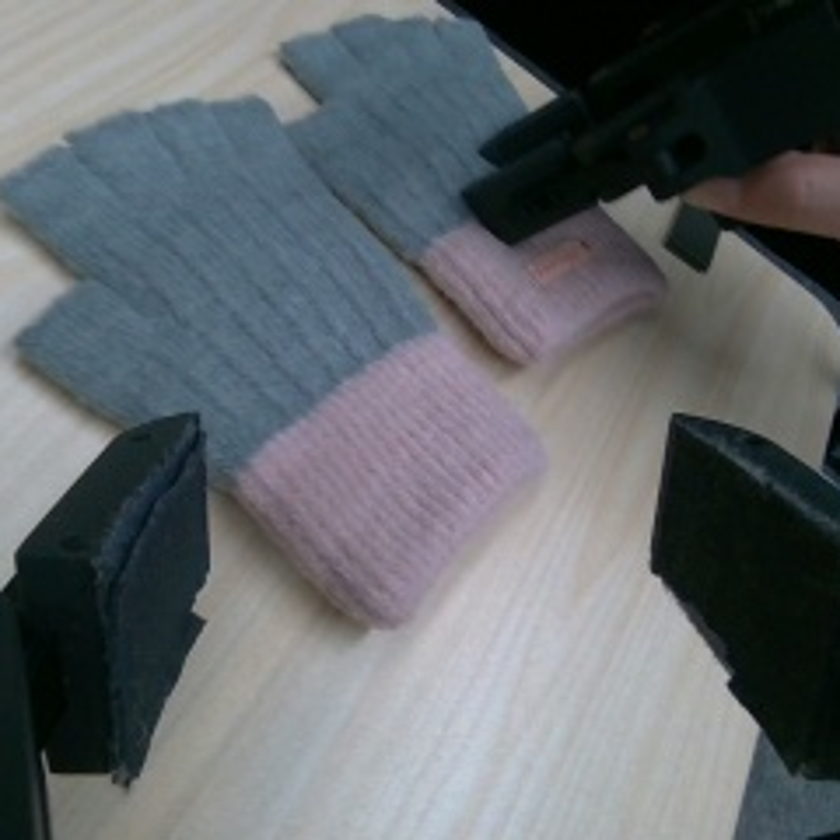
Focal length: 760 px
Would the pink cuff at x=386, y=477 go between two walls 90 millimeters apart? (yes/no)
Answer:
yes
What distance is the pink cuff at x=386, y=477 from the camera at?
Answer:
190 millimeters
